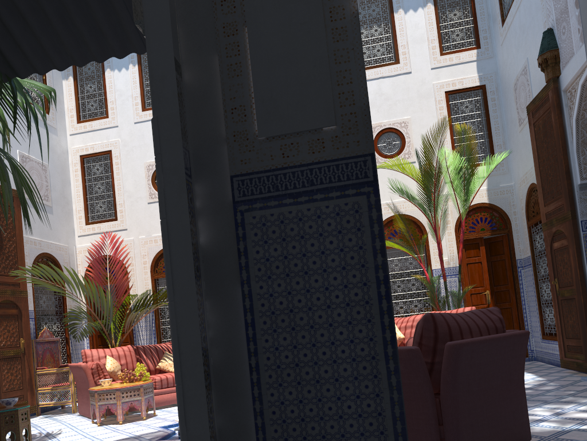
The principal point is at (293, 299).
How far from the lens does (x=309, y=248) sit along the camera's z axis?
1610 mm

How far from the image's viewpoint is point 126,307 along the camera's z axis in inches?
265

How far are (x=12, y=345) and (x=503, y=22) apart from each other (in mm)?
6433

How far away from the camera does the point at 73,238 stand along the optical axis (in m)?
6.79

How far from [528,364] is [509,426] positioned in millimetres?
3690

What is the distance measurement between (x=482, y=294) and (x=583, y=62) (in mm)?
2787

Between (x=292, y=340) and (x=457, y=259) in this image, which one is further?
(x=457, y=259)

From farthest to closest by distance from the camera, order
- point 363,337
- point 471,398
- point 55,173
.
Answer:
point 55,173, point 471,398, point 363,337

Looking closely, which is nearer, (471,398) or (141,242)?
(471,398)

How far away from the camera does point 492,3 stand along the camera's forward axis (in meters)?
5.94

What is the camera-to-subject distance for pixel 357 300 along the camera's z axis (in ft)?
5.18

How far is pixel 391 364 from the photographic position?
1553 mm

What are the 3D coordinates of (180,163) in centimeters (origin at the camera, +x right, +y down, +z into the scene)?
(-31, -38, 139)

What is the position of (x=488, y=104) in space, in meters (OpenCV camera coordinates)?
(2.33, -2.33, 5.99)

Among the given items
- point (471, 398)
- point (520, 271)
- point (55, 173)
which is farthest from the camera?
point (55, 173)

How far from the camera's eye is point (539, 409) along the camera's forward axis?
316 centimetres

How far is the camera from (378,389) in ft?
5.11

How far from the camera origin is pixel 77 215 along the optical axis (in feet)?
22.5

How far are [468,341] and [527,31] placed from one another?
4244 millimetres

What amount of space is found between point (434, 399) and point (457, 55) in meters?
5.38

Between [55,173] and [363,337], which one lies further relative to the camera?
[55,173]

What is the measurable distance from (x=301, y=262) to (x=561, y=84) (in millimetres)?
3780

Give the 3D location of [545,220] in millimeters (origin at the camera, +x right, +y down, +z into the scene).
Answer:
(2326, -735, 4635)
